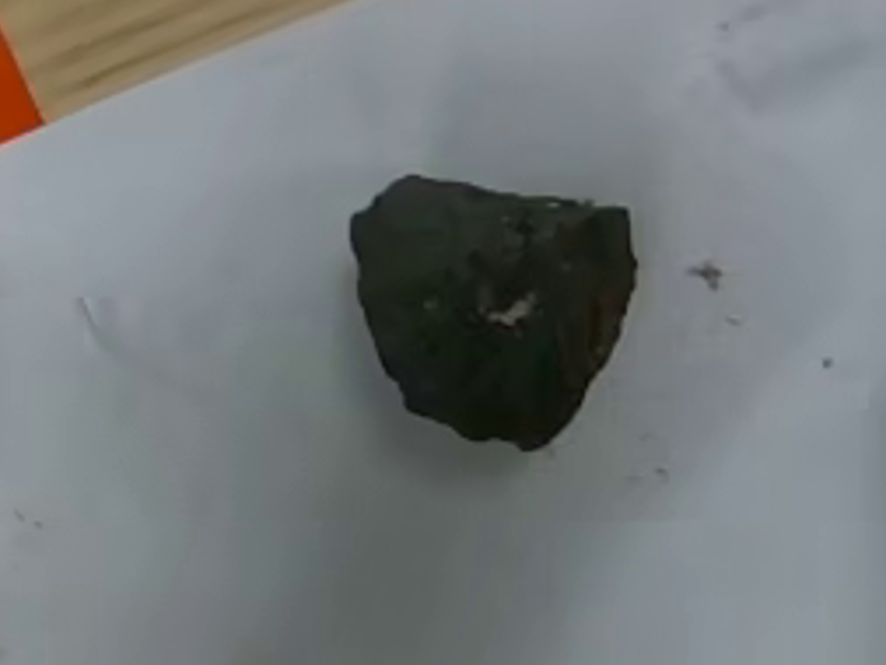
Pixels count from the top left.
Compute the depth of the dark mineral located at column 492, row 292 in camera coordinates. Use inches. 4.9
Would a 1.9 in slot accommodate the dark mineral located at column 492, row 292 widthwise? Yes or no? yes
